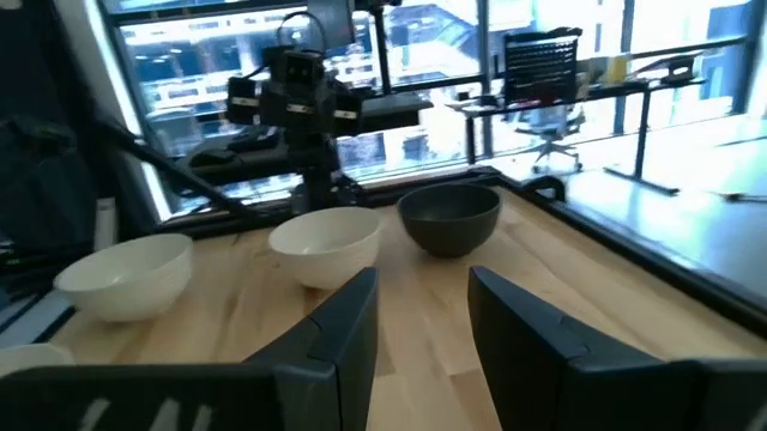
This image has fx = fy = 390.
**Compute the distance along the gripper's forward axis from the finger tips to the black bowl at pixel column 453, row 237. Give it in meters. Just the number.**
0.375

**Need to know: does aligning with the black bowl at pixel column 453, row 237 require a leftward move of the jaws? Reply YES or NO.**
NO.

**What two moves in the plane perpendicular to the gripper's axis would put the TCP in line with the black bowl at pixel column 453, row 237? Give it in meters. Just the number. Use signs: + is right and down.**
(0.071, 0.151)

